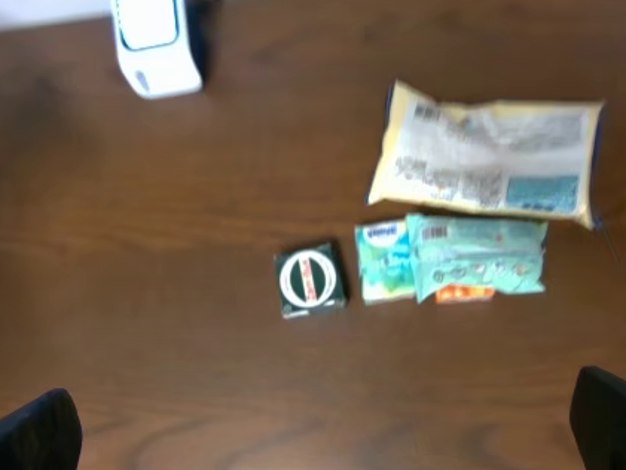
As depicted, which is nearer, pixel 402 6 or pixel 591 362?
pixel 591 362

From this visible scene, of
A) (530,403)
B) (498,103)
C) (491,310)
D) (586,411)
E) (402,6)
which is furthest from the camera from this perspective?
(402,6)

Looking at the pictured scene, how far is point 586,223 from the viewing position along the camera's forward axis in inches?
17.46

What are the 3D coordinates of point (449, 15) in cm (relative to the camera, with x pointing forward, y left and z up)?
(57.1, -16.1, 25.8)

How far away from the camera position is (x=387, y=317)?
47.4cm

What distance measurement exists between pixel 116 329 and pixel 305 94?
0.34 m

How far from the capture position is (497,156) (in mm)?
473

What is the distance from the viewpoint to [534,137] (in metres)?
0.47

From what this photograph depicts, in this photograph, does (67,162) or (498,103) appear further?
(67,162)

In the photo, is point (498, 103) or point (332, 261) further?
point (498, 103)

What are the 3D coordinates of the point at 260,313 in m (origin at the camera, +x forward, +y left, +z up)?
(0.498, 0.054, -0.081)

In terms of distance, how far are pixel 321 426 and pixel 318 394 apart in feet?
0.09

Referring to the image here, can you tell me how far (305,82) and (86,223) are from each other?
0.31 m

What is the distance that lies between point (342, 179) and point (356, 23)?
0.684 feet

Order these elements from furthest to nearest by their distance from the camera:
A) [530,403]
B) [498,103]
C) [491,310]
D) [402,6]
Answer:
[402,6], [498,103], [491,310], [530,403]

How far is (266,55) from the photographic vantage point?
0.60 m

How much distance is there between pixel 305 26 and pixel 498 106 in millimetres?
263

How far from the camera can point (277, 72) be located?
58.9 cm

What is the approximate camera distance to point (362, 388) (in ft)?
1.50

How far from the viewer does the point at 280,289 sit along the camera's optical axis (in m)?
0.48

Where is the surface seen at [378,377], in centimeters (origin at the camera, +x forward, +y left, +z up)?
(45.7, -6.2, -13.5)

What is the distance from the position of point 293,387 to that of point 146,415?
156 millimetres

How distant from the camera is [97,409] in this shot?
497mm
